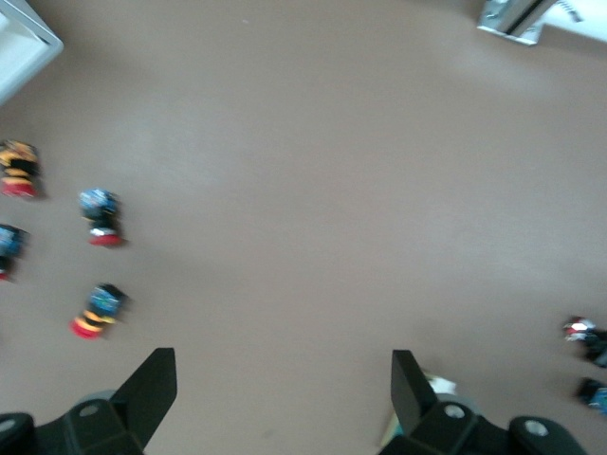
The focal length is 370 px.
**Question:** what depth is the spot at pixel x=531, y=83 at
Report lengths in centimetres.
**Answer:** Approx. 51.7 centimetres

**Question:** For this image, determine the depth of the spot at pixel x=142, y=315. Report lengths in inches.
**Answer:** Approx. 21.3 inches

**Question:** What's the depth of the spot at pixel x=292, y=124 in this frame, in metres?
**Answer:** Approx. 0.530 metres

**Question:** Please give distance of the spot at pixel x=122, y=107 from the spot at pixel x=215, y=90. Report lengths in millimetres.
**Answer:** Approx. 141 millimetres

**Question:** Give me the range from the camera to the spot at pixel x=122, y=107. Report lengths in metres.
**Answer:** Approx. 0.540 metres

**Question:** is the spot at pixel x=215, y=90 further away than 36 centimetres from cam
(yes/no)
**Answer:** Yes

